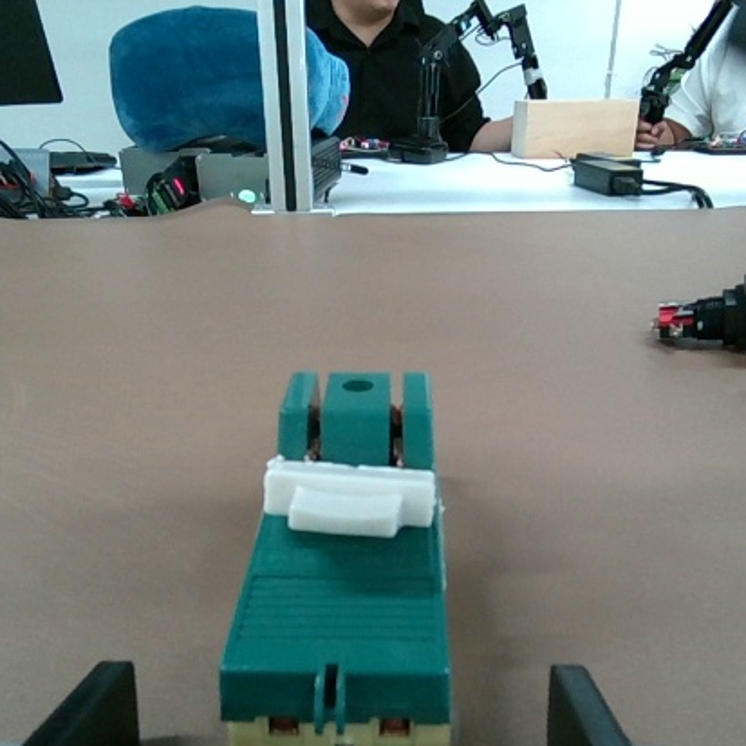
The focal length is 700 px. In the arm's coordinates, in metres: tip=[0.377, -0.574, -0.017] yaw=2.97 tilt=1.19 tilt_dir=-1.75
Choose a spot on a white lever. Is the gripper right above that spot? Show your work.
White lever: pixel (347, 497)
Going straight down, the gripper lands at: (341, 705)
Gap right in the picture: about 0.003 m
Gap up in the picture: about 0.010 m
Picture right, in the arm's axes = (cos(yaw), sin(yaw)) = (cos(2.97), sin(2.97)) = (-0.985, 0.171)
Picture up, in the arm's axes = (-sin(yaw), cos(yaw)) = (-0.171, -0.985)
Move = gap right * picture right + gap up * picture up = 0.003 * (-0.985, 0.171) + 0.010 * (-0.171, -0.985) = (-0.005, -0.009) m
Target = tip + move = (0.377, -0.574) + (-0.005, -0.009) = (0.372, -0.583) m
Distance to move = sqrt((-0.005)^2 + (-0.009)^2) = 0.010 m
Lined up (within 0.02 m)? 0.010 < 0.02, so yes
